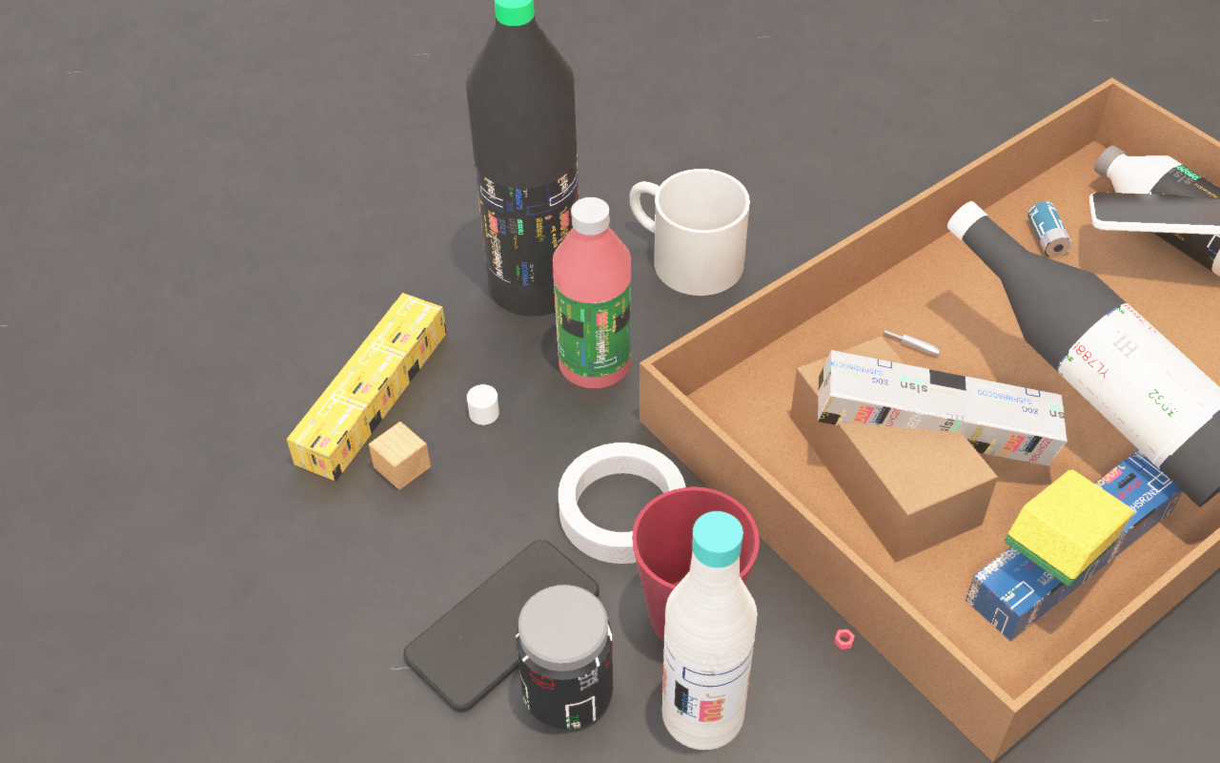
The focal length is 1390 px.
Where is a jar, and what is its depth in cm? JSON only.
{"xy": [565, 656], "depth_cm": 93.8}
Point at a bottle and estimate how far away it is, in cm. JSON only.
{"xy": [593, 299], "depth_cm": 113.5}
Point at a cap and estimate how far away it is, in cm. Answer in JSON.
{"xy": [482, 404], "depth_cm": 118.0}
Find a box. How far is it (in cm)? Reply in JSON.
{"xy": [897, 468], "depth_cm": 107.4}
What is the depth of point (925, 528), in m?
1.076
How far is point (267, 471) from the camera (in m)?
1.165
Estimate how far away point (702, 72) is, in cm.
151.2
